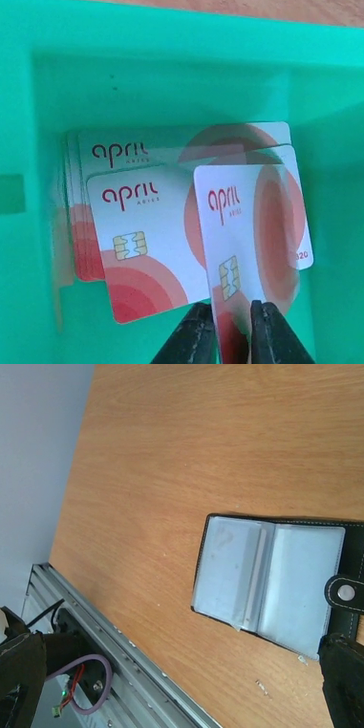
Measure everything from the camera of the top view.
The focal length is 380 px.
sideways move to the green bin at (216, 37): Left 4 mm
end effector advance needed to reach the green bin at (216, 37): 13 mm
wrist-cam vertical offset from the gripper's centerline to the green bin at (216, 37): Up 67 mm
